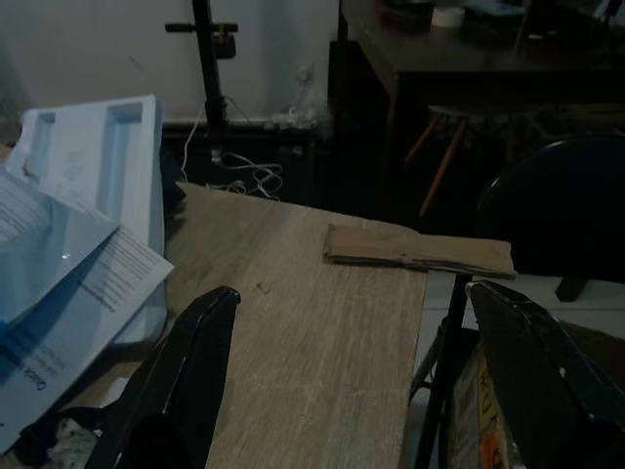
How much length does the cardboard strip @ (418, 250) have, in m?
Approx. 0.15 meters.
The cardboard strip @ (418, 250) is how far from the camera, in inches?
Approx. 12 inches.
